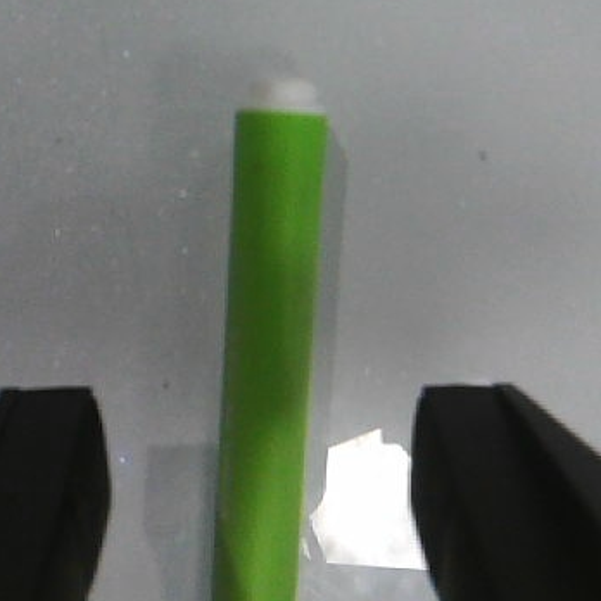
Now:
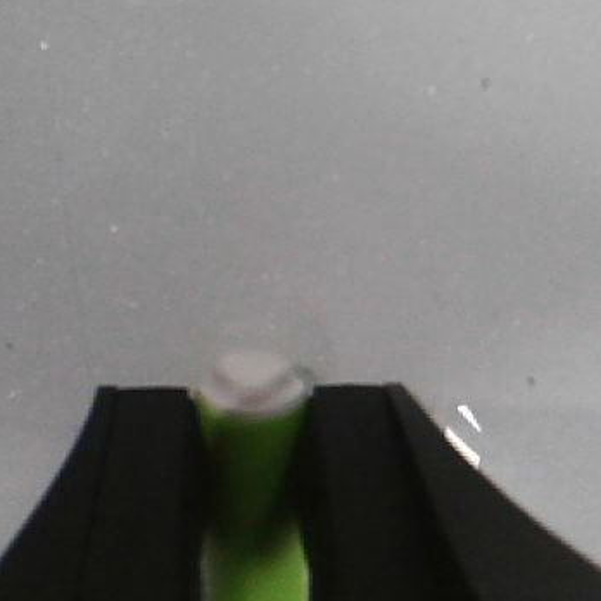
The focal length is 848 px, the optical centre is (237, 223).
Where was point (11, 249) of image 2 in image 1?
[56, 55]
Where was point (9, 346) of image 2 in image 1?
[54, 136]
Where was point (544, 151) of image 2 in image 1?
out of view
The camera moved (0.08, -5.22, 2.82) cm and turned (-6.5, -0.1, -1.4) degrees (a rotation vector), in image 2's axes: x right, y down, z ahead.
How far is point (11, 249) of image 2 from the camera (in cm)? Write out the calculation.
In image 1: (56, 55)
Lens distortion: small
Without the rotation = (56, 55) rotated by (6.5, 0.1, 1.4) degrees = (58, -52)
Parallax in y = -52 - 249 = -301 px
Pixels from centre = -52 - 223 = -275 px
Depth = (focal length * move down - pixels from centre * move ahead) / parallax = (848 * (-5.22) - (-275) * 2.82) / (-301) = (-4426.56 - (-775.5)) / (-301) = -3651.06 / (-301) = 12.1 cm
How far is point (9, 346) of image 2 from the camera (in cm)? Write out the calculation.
In image 1: (54, 136)
Lens distortion: small
Without the rotation = (54, 136) rotated by (6.5, 0.1, 1.4) degrees = (56, 33)
Parallax in y = 33 - 346 = -313 px
Pixels from centre = 33 - 223 = -190 px
Depth = (focal length * move down - pixels from centre * move ahead) / parallax = (848 * (-5.22) - (-190) * 2.82) / (-313) = (-4426.56 - (-535.8)) / (-313) = -3890.76 / (-313) = 12.4 cm
